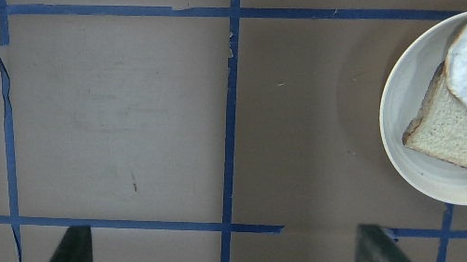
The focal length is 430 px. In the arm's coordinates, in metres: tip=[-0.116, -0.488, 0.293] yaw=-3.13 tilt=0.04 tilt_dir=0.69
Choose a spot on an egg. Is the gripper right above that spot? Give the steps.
Egg: pixel (465, 53)
Spot straight below the gripper: (210, 95)
Gap right in the image ≈ 0.245 m
Gap up in the image ≈ 0.043 m
Image right, in the arm's axes = (cos(yaw), sin(yaw)) = (cos(-3.13), sin(-3.13)) = (-1.000, -0.012)
Image up, in the arm's axes = (-sin(yaw), cos(yaw)) = (0.012, -1.000)
Move = gap right · image right + gap up · image up = 0.245 · (-1.000, -0.012) + 0.043 · (0.012, -1.000) = (-0.244, -0.046) m
Target = tip + move = (-0.116, -0.488) + (-0.244, -0.046) = (-0.360, -0.534) m
Distance to move = √((-0.244)² + (-0.046)²) = 0.248 m
Lined up (within 0.02 m)? 0.248 ≥ 0.02, so no
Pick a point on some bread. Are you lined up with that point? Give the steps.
Bread: pixel (446, 130)
Spot straight below the gripper: (210, 95)
Gap right in the image ≈ 0.238 m
Gap up in the image ≈ -0.035 m
Image right, in the arm's axes = (cos(yaw), sin(yaw)) = (cos(-3.13), sin(-3.13)) = (-1.000, -0.012)
Image up, in the arm's axes = (-sin(yaw), cos(yaw)) = (0.012, -1.000)
Move = gap right · image right + gap up · image up = 0.238 · (-1.000, -0.012) + (-0.035) · (0.012, -1.000) = (-0.238, 0.032) m
Target = tip + move = (-0.116, -0.488) + (-0.238, 0.032) = (-0.354, -0.456) m
Distance to move = √((-0.238)² + 0.032²) = 0.240 m
Lined up (within 0.02 m)? 0.240 ≥ 0.02, so no
